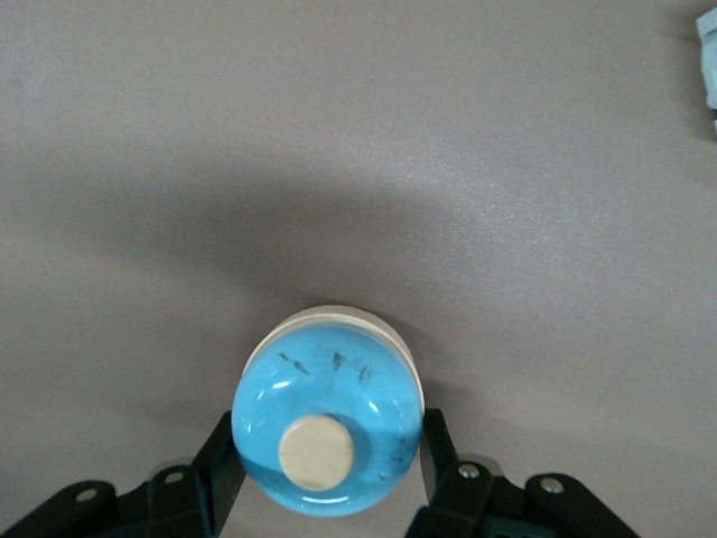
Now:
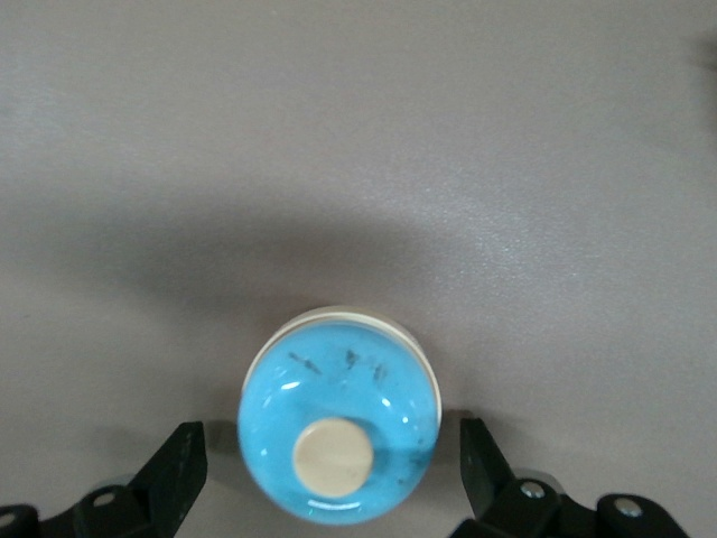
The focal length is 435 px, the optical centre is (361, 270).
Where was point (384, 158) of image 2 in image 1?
[369, 128]
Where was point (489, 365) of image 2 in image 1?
[464, 321]
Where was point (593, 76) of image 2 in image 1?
[569, 48]
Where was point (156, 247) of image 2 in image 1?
[159, 210]
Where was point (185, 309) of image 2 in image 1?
[187, 268]
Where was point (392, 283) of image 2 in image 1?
[376, 244]
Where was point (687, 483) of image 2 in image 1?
[641, 428]
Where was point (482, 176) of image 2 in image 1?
[461, 145]
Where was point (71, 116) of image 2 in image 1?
[77, 87]
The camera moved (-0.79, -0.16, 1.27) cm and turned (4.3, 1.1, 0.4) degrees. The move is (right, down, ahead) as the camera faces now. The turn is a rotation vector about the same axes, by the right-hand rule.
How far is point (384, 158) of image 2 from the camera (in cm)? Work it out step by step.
In image 1: (369, 128)
Lens distortion: small
Without the rotation = (369, 128) rotated by (-4.3, -1.1, -0.4) degrees = (360, 163)
Shift in x = 360 - 384 = -24 px
Pixels from centre = 360 - 361 = -1 px
Depth = (focal length * move right - pixels from centre * move ahead) / shift = (435 * (-0.79) - (-1) * 1.27) / (-24) = (-343.65 - (-1.27)) / (-24) = -342.38 / (-24) = 14.3 cm
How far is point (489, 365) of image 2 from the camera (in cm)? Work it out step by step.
In image 1: (464, 321)
Lens distortion: small
Without the rotation = (464, 321) rotated by (-4.3, -1.1, -0.4) degrees = (457, 353)
Shift in x = 457 - 489 = -32 px
Pixels from centre = 457 - 361 = 96 px
Depth = (focal length * move right - pixels from centre * move ahead) / shift = (435 * (-0.79) - 96 * 1.27) / (-32) = (-343.65 - 121.92) / (-32) = -465.57 / (-32) = 14.5 cm
